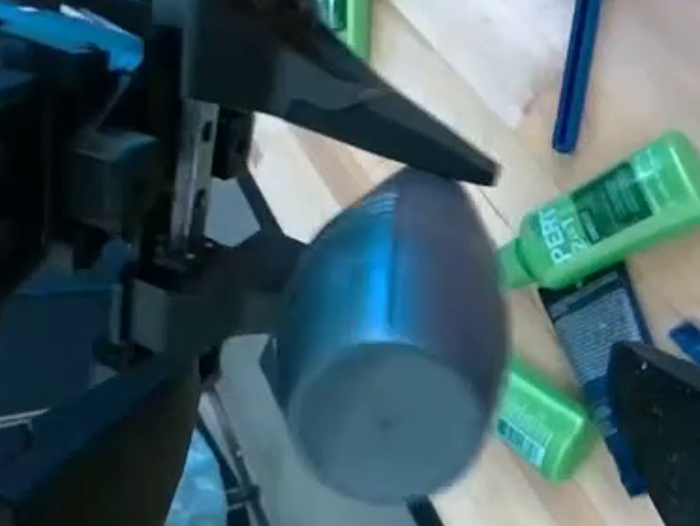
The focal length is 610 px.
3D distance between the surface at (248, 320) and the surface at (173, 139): 2 in
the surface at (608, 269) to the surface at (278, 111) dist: 7 in
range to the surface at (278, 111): 6 in
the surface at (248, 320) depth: 7 in
